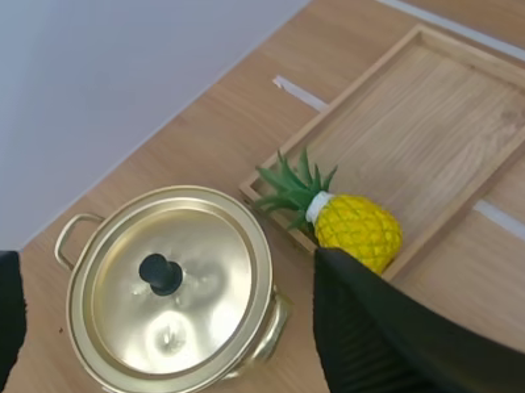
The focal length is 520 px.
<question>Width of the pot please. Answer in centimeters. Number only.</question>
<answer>16.8</answer>
